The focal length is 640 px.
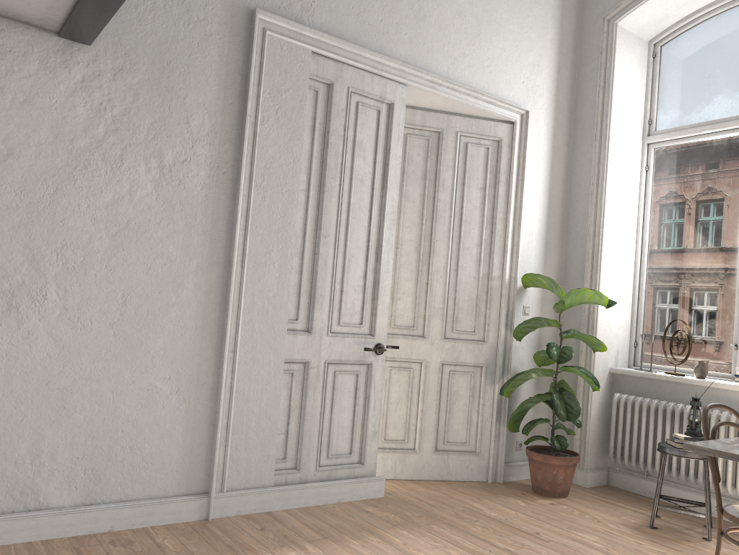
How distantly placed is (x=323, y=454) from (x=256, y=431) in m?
0.54

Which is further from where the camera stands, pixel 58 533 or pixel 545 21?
pixel 545 21

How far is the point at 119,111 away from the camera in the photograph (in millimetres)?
3315

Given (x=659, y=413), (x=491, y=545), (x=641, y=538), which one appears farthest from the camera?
(x=659, y=413)

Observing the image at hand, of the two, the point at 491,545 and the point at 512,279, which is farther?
the point at 512,279

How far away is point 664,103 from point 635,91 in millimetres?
260

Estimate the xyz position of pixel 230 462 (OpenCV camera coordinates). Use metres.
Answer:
(-0.80, 1.03, 3.69)

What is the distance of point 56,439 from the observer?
3161mm

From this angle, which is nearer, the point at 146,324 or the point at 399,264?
the point at 146,324

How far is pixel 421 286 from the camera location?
4882 mm

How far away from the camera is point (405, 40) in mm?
4403

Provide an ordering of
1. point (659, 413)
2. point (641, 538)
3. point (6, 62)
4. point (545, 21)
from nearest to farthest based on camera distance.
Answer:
1. point (6, 62)
2. point (641, 538)
3. point (659, 413)
4. point (545, 21)

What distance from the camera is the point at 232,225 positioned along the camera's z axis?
12.1 feet

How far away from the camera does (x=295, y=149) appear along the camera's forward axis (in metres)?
3.92

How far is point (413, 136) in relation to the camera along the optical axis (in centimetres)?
489

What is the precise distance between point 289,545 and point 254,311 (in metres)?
1.30

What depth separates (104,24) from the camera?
2.94 meters

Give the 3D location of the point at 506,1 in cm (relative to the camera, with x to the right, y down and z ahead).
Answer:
(107, -219, 499)

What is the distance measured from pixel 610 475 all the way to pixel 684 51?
351 centimetres

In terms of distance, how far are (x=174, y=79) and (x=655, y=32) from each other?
408 cm

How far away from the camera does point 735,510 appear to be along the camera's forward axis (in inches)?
118

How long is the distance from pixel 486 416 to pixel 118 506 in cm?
275

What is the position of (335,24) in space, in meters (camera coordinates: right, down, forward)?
(-0.21, -1.65, 4.08)
